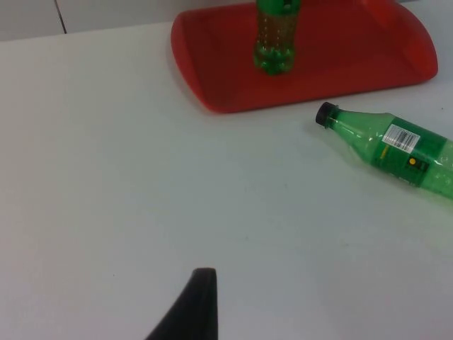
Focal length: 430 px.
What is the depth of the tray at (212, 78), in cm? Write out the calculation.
True size ≈ 38.5 cm
Opposite edges: (177, 66), (427, 33)
Apparent size = √((427 - 177)² + (66 - 33)²) = 252 px
Depth = focal length · true size / apparent size = 430 · 38.5 / 252 = 65.7 cm
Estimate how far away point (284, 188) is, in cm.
50.7
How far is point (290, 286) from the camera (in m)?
0.43
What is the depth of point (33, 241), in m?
0.46
